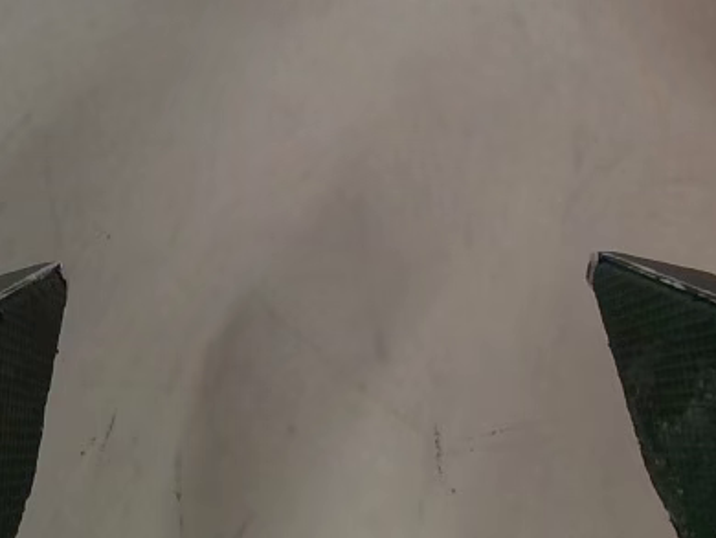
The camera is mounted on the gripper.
**Question:** In this picture, how far from the camera is point (x=63, y=15)?
**Answer:** 16.4 centimeters.

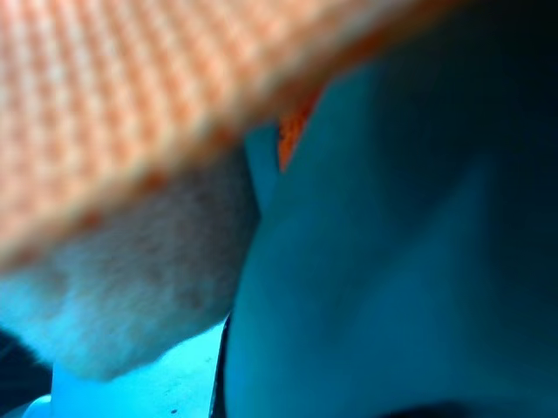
**Question:** In this picture, how far from the camera is point (x=119, y=156)?
**Answer:** 6.0 centimeters.

